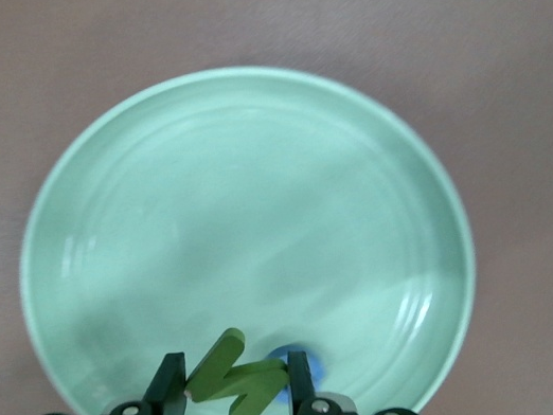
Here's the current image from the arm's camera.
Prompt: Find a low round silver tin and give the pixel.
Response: Low round silver tin not visible

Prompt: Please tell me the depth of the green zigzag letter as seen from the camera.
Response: 14.4 cm

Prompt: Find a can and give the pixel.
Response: Not in this picture

